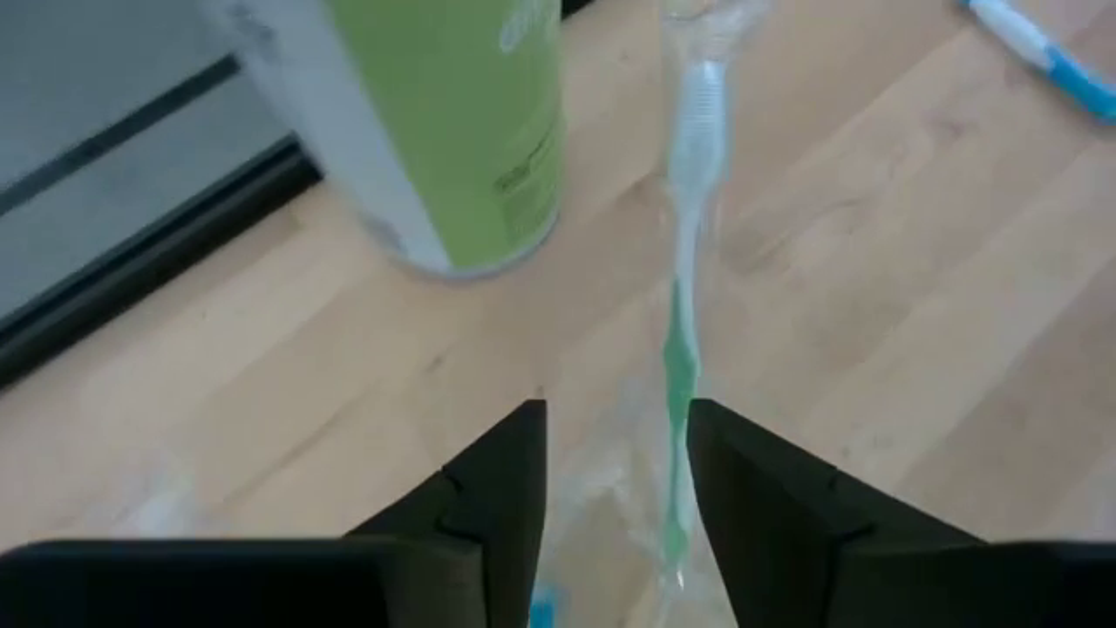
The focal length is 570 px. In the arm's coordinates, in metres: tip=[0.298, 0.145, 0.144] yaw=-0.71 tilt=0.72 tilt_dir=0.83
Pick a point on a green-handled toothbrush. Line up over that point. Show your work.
Green-handled toothbrush: at (686, 332)
Going straight down, the gripper lands at: (579, 487)
Error right in the image ≈ 0.052 m
Error up in the image ≈ 0.071 m
Image right, in the arm's axes = (cos(yaw), sin(yaw)) = (cos(-0.71), sin(-0.71)) = (0.758, -0.652)
Image up, in the arm's axes = (-sin(yaw), cos(yaw)) = (0.652, 0.758)
Move = error right * image right + error up * image up = 0.052 * (0.758, -0.652) + 0.071 * (0.652, 0.758) = (0.086, 0.020) m
Target = tip + move = (0.298, 0.145) + (0.086, 0.020) = (0.384, 0.165) m
Length of the move = sqrt(0.086^2 + 0.020^2) = 0.088 m
Lined up before moving (within 0.02 m)? 0.088 >= 0.02, so no
